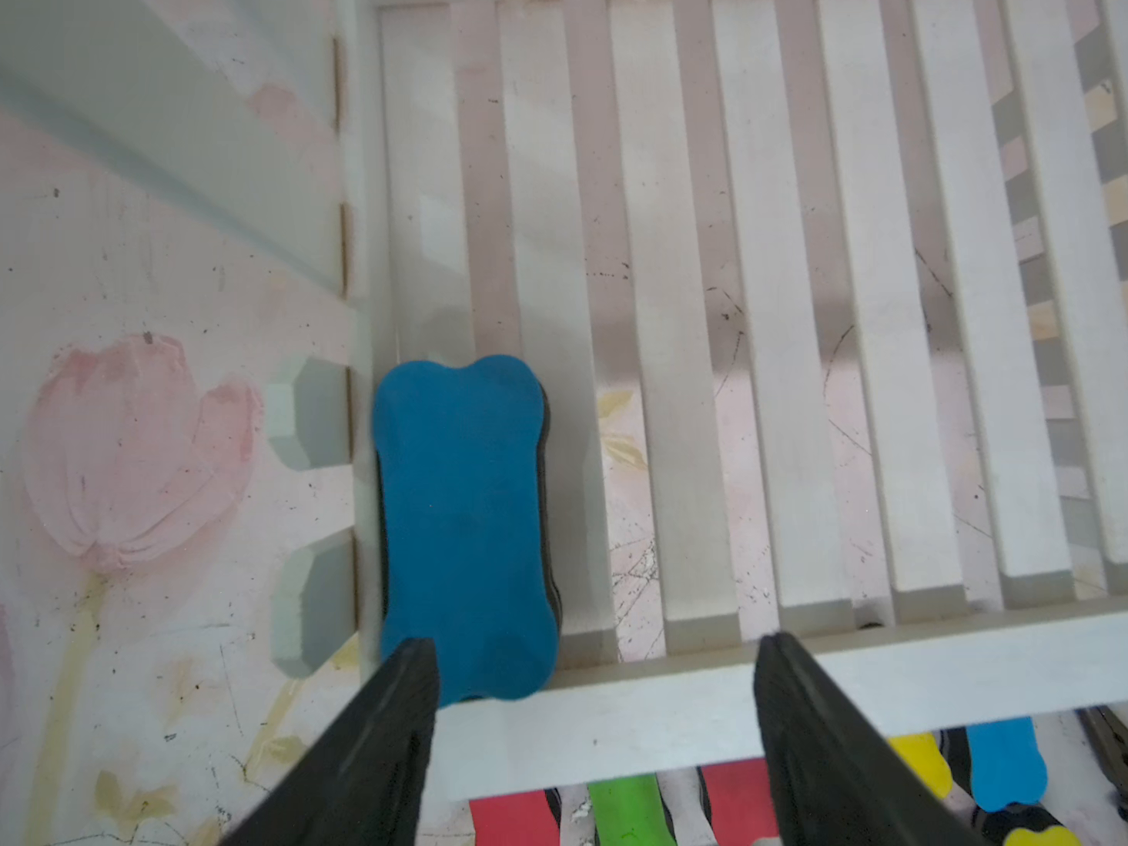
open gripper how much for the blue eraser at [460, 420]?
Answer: 1.3 in
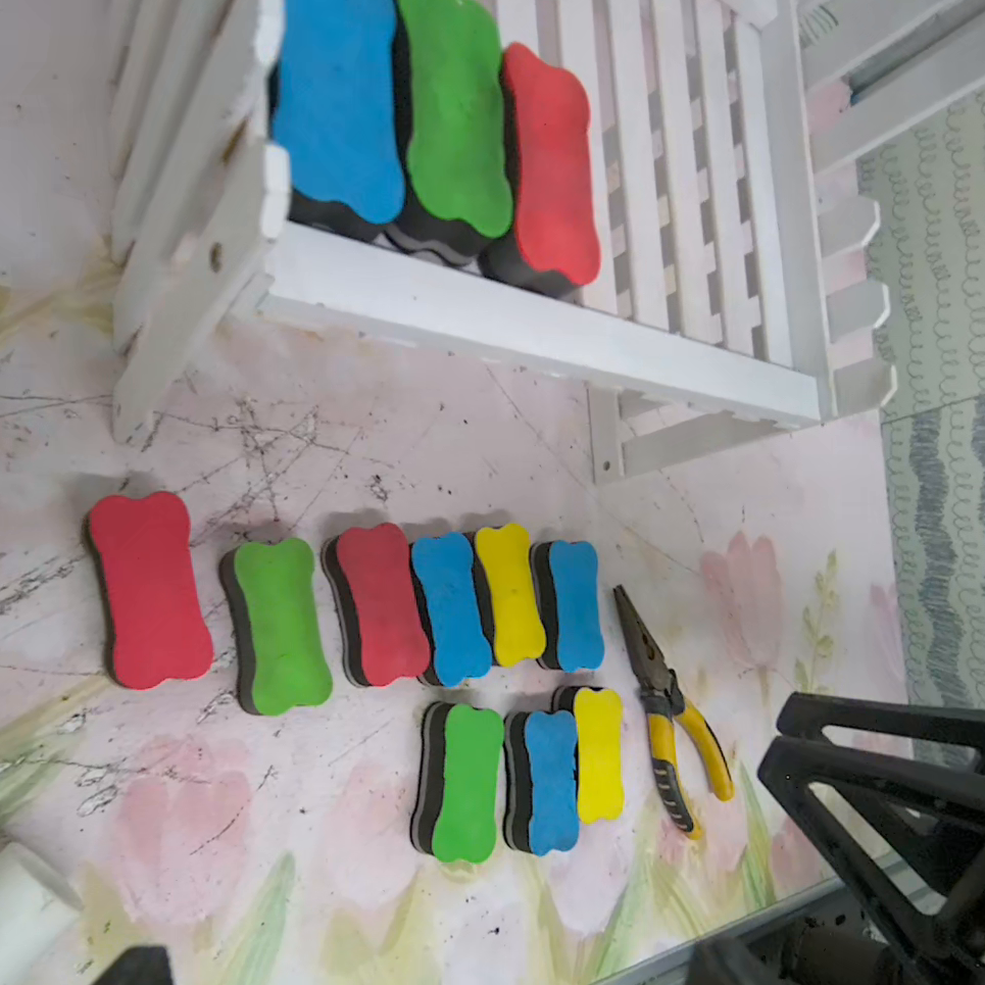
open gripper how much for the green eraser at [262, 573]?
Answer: 1.4 in
